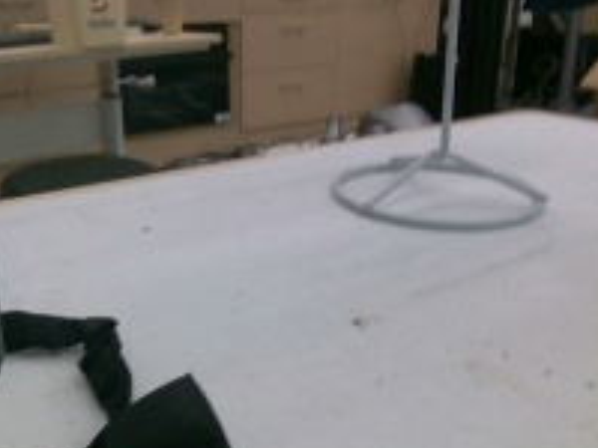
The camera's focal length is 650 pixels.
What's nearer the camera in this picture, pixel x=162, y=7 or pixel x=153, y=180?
pixel x=153, y=180
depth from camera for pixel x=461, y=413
223 millimeters
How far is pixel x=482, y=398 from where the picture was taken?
232 millimeters
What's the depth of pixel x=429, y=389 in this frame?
236 millimeters
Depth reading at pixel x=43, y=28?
1612 millimeters
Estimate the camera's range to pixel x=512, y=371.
248 millimeters
